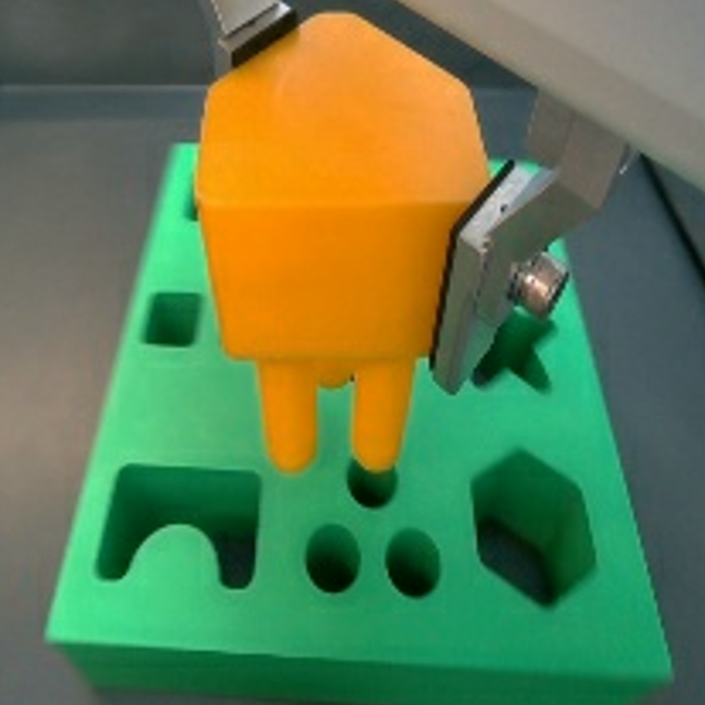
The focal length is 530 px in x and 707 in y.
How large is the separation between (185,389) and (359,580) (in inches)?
4.01

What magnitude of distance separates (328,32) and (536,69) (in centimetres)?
8.2

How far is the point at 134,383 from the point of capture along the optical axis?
23.9 centimetres

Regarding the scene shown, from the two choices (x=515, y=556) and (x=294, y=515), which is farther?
(x=515, y=556)

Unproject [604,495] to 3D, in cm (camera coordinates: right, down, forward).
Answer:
(10.6, 4.5, 22.8)

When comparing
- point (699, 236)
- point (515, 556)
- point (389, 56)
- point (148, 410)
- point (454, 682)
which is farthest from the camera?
point (699, 236)

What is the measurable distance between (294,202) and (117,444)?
0.512 feet

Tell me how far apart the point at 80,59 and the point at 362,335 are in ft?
1.377

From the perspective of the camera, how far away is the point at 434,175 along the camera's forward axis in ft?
0.363

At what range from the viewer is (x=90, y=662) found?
0.648 ft

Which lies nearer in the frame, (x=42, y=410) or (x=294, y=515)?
(x=294, y=515)

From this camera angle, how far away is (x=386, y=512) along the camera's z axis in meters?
0.217

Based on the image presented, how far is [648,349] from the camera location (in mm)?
336

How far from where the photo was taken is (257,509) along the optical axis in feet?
0.778

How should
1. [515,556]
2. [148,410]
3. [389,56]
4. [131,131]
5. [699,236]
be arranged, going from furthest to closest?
[131,131]
[699,236]
[515,556]
[148,410]
[389,56]

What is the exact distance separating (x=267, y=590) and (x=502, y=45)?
168mm

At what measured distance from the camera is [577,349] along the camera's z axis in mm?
266

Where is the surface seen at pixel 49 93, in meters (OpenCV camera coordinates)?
(-0.255, -0.163, 0.435)

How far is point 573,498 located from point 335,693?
0.390 ft

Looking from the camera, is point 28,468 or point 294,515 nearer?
point 294,515

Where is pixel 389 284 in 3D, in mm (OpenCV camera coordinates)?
(8, -11, 119)

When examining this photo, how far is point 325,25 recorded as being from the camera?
13.9 cm

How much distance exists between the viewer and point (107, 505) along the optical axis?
0.209 m
